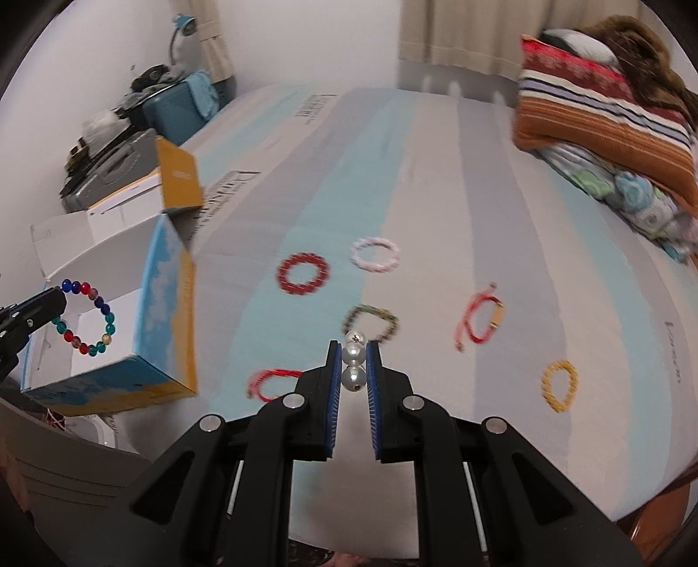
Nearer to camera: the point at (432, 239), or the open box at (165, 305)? the open box at (165, 305)
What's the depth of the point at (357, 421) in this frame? approximately 26.0 centimeters
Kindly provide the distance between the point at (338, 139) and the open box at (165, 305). approximately 62.2 centimeters
